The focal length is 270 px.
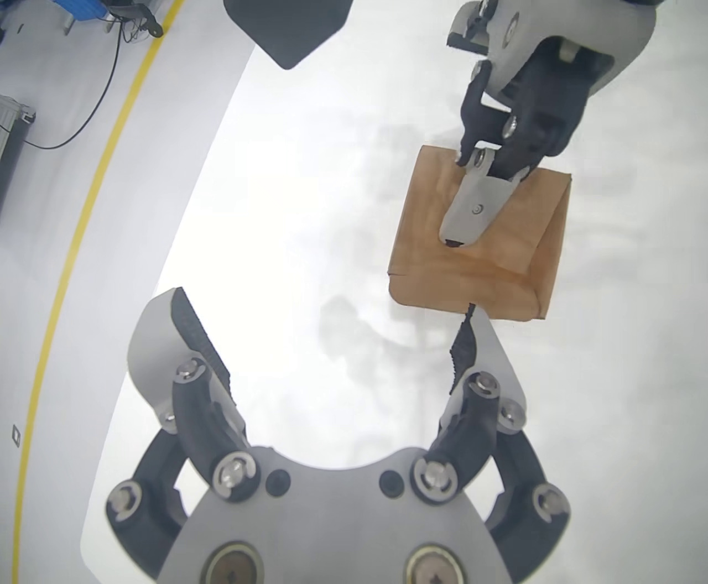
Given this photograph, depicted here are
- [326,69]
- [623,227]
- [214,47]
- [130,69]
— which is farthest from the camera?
[130,69]

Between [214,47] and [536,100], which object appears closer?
[536,100]

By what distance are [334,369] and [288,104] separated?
27.9 centimetres

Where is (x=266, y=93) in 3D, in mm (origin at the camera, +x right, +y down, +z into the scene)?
(-80, -224, 285)

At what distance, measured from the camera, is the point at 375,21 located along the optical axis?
0.255 meters

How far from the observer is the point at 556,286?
0.658 feet

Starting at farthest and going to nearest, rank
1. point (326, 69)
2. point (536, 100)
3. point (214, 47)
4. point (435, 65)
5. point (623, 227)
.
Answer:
point (214, 47) → point (326, 69) → point (435, 65) → point (623, 227) → point (536, 100)

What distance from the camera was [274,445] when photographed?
0.257m

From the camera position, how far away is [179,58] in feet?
4.027

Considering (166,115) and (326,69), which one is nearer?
(326,69)

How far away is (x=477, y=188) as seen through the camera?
13.0 centimetres

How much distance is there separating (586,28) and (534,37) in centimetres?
1.5

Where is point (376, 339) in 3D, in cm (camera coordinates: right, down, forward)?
(3.4, 3.9, 23.6)

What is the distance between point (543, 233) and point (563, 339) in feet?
0.345

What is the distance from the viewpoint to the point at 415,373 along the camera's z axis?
0.225 m

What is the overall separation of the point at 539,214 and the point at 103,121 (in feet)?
7.064

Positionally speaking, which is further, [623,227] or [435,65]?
[435,65]

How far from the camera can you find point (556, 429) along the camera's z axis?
19.4 cm

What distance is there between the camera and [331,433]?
0.242 metres

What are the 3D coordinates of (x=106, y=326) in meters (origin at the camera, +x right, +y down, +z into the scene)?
(-1.181, 0.156, 1.296)

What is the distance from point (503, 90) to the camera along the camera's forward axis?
4.09 inches

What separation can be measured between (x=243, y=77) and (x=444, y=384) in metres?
0.390

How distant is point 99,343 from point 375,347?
5.488 feet
